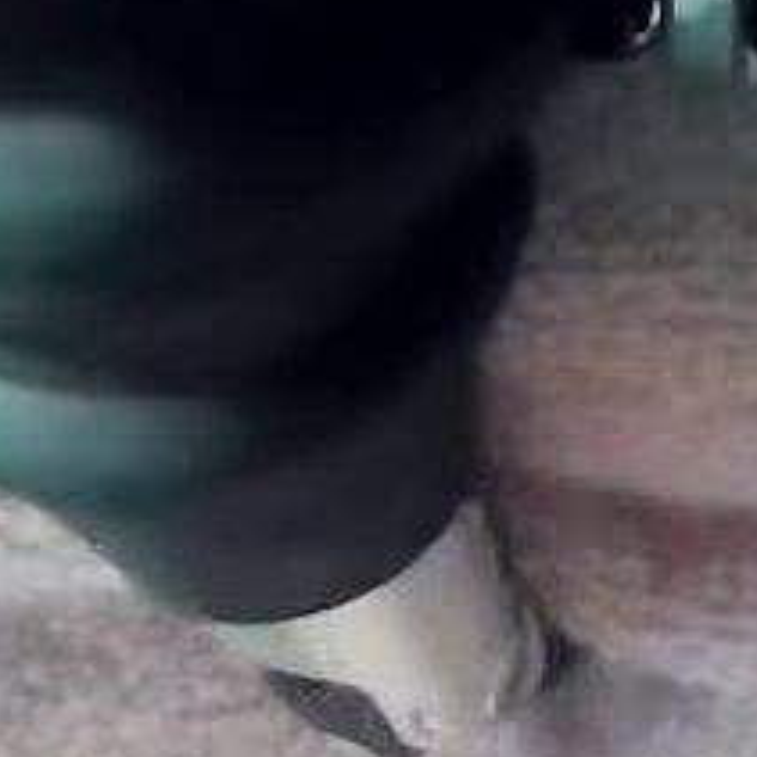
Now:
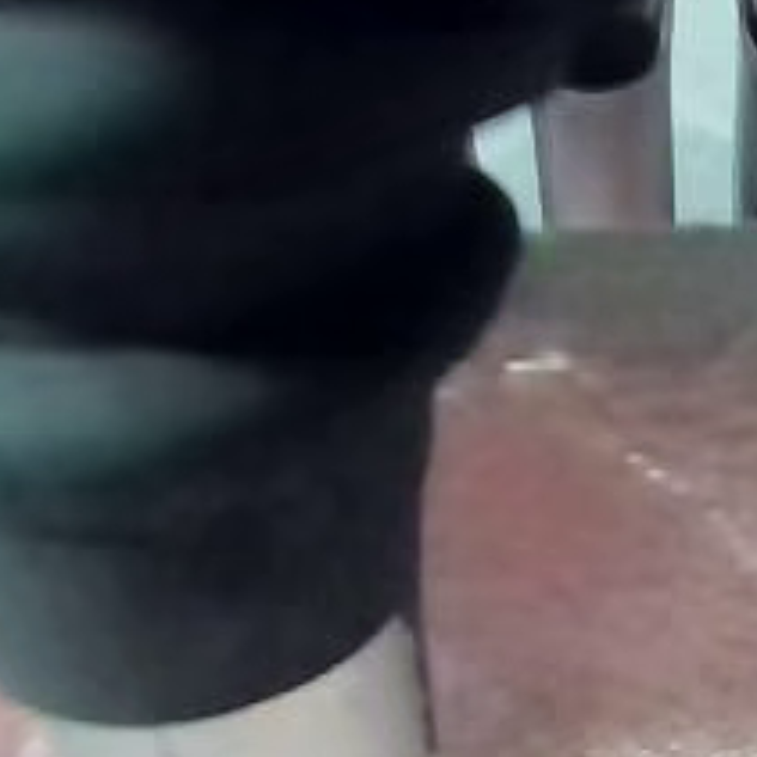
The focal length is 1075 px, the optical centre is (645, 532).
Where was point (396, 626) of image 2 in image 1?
on the gripper
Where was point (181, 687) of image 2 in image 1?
on the gripper
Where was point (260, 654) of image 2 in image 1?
on the gripper
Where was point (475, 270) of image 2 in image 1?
on the gripper
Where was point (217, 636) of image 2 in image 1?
on the gripper
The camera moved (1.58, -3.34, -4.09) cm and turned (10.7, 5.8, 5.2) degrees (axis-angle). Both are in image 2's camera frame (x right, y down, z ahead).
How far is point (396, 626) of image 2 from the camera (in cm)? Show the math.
In image 1: it moves with the camera, so can't triangulate
Estimated depth: about 7.7 cm
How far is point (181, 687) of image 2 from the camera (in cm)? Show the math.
In image 1: it moves with the camera, so can't triangulate
Estimated depth: about 6.7 cm
